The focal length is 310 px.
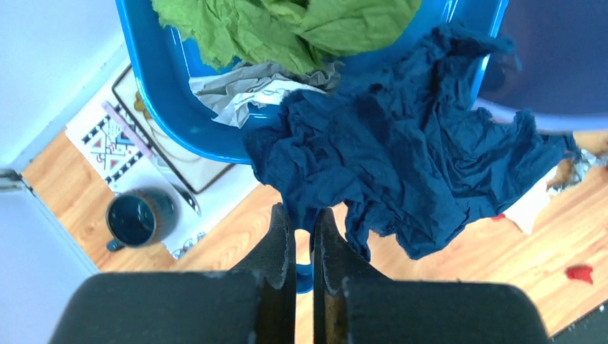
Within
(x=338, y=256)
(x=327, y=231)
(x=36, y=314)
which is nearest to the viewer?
(x=338, y=256)

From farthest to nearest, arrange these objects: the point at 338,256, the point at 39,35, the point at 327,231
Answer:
the point at 39,35 → the point at 327,231 → the point at 338,256

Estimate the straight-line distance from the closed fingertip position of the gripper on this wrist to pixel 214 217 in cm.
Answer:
35.3

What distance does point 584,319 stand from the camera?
1.339 ft

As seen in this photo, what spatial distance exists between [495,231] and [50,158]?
2.268 ft

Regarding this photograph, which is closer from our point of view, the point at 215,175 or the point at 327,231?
the point at 327,231

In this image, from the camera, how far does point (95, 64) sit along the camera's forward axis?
18.64 inches

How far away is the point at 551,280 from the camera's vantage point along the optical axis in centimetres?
41.2

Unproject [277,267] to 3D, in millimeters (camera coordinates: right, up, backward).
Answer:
(-8, -23, -76)

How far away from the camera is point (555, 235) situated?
0.408 m

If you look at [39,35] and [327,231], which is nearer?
[327,231]

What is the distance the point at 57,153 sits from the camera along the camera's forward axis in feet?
1.642

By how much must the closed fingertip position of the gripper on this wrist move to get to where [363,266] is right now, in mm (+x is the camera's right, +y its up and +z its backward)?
(15, -6, 71)

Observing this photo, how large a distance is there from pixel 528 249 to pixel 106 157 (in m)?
0.634

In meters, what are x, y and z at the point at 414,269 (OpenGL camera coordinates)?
(0.148, -0.133, -0.436)

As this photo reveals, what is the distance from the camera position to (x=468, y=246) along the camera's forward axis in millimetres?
424

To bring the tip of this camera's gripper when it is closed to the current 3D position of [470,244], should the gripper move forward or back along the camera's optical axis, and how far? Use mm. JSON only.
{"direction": "forward", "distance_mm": 274}

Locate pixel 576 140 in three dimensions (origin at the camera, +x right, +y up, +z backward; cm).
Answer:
(34.6, 4.5, -39.8)

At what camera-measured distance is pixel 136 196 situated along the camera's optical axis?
0.417 metres

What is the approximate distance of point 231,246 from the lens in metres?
0.471

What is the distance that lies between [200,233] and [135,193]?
110 millimetres

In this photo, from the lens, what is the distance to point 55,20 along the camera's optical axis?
0.384 metres

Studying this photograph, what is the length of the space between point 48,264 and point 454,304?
65.5cm

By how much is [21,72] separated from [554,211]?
2.392ft

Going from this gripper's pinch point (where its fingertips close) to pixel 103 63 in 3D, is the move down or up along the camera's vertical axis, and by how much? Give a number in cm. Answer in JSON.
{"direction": "up", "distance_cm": 19.2}

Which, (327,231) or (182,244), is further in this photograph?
(182,244)

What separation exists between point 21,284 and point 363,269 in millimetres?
592
